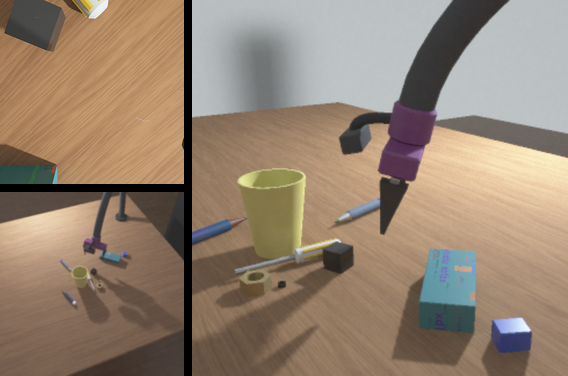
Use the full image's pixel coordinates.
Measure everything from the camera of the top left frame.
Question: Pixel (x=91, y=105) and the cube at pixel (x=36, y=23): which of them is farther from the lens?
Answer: Pixel (x=91, y=105), by depth.

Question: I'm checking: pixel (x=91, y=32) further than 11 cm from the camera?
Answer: yes

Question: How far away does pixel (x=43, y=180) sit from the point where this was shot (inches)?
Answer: 6 in, roughly.

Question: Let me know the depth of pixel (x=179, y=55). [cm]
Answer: Looks like 15 cm.

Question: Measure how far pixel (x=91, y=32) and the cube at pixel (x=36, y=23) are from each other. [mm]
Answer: The distance is about 46 mm.

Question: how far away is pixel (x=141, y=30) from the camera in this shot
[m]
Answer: It's roughly 0.15 m from the lens.

